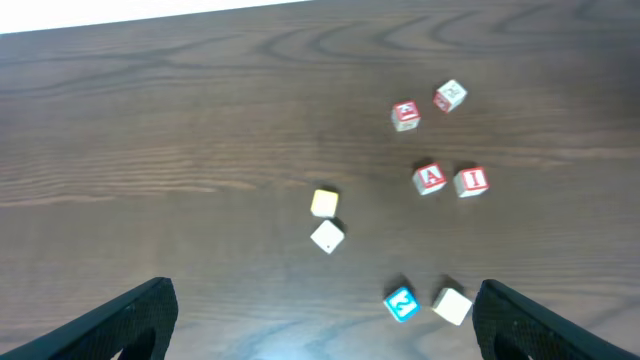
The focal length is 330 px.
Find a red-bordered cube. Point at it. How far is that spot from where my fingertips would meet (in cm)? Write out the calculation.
Where the fingertips would meet: pixel (319, 295), depth: about 9.5 cm
Red-bordered cube: pixel (430, 180), depth: about 43.0 cm
Forward = object depth - fingertip depth = 43.0 - 9.5 = 33.5 cm
Right of the fingertips: about 14.4 cm
Down from the fingertips: about -3.3 cm
Distance = sqrt(forward^2 + right^2 + down^2) = sqrt(33.5^2 + 14.4^2 + (-3.3)^2) = 36.6 cm
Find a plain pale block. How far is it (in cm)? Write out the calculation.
Position in the image: (452, 305)
Edges: (444, 318), (459, 293)
Apparent span = sqrt((459 - 444)^2 + (318 - 293)^2) = 29 px
Actual span: about 3.5 cm
Distance from the camera = focal length * actual span / apparent span = 330 * 3.5 / 29 = 39.8 cm
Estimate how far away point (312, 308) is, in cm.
41.9
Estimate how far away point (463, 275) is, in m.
0.417
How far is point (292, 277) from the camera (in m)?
0.433
